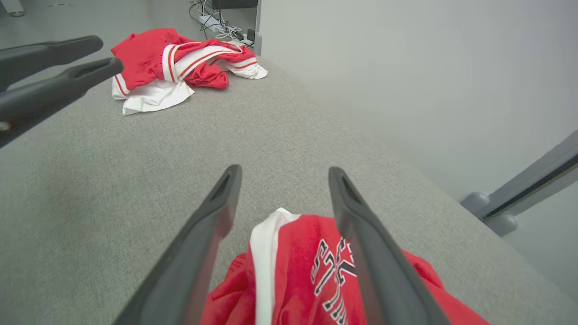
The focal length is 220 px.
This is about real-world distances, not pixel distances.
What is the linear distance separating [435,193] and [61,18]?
99.90 inches

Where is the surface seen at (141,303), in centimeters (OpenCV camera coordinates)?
(-3.4, 3.4, 5.0)

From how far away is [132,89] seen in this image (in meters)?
0.31

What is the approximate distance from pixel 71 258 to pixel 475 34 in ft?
2.26

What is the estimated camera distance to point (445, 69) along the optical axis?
1.556 ft

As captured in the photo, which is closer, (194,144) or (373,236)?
(373,236)

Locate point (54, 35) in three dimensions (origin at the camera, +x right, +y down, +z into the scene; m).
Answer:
(-1.535, -0.815, 1.357)

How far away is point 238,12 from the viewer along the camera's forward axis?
1.87 meters

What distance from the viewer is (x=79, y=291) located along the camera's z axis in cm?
17.2

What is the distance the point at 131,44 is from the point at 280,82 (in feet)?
0.84

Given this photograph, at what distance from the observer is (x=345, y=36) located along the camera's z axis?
64.1cm

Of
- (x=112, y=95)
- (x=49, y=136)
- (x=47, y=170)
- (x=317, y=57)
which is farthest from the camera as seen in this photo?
(x=317, y=57)

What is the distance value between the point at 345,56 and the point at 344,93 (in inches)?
4.37

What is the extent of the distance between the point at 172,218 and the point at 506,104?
23.62 inches

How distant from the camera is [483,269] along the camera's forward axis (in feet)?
0.77

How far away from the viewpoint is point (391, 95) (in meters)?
0.59

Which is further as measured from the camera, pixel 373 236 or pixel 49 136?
pixel 49 136

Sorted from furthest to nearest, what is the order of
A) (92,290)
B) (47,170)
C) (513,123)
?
(513,123) > (47,170) > (92,290)

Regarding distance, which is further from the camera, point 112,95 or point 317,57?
point 317,57

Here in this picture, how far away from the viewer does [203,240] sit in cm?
7.0

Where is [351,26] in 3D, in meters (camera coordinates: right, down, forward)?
(0.180, -0.375, 0.615)

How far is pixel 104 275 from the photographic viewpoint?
18.1 cm

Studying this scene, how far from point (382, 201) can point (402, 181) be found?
63 millimetres
